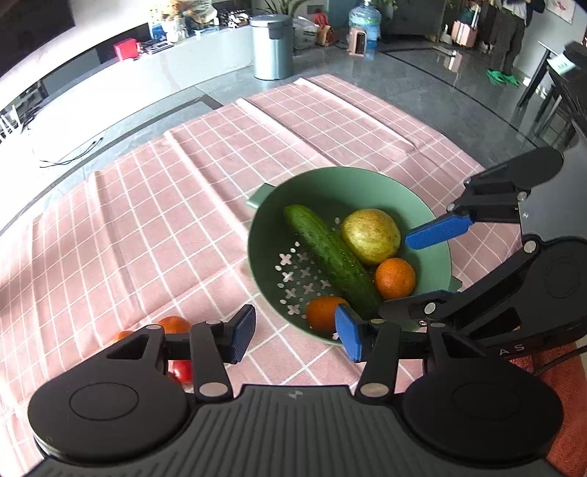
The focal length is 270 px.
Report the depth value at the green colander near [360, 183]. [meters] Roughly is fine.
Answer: About 0.31 m.
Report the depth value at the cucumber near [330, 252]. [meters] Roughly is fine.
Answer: About 0.27 m.
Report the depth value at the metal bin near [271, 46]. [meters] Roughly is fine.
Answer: About 1.24 m.
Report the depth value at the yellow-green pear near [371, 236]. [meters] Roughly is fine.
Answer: About 0.28 m.
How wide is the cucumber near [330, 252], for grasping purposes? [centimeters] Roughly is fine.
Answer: About 4 cm.
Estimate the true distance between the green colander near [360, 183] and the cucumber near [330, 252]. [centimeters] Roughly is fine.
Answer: About 10 cm.
